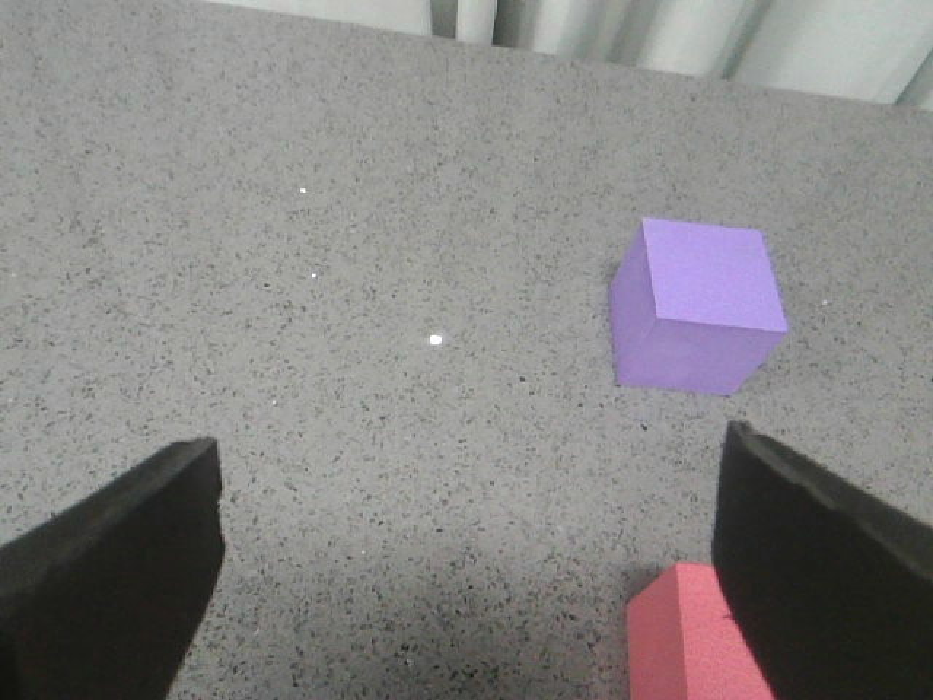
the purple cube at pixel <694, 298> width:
8.8 cm
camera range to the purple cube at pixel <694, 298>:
32.6 cm
